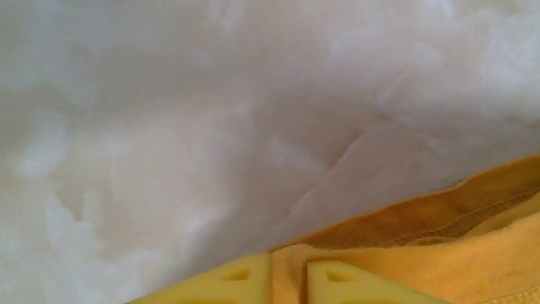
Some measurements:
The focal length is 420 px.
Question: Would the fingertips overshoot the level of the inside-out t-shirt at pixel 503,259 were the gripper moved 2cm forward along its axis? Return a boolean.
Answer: False

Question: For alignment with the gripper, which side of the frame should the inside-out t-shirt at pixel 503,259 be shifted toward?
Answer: Left.

